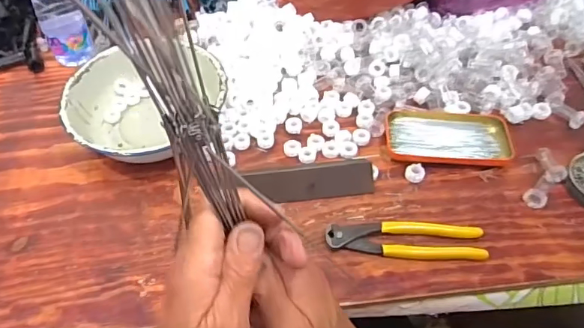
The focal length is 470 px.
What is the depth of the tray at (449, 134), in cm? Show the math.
Opposite edges: (385, 134), (511, 143)
Actual span across the line of sight ~ 15.9 cm
Span in the image = sqrt((511 - 385)**2 + (143 - 134)**2) = 126 px
Depth = focal length * actual span / span in the image = 470 * 15.9 / 126 = 59.3 cm
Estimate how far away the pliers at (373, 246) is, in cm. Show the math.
Opposite edges: (327, 246), (486, 249)
Actual span across the line of sight ~ 17.6 cm
Span in the image = sqrt((486 - 327)**2 + (249 - 246)**2) = 159 px
Depth = focal length * actual span / span in the image = 470 * 17.6 / 159 = 52.0 cm
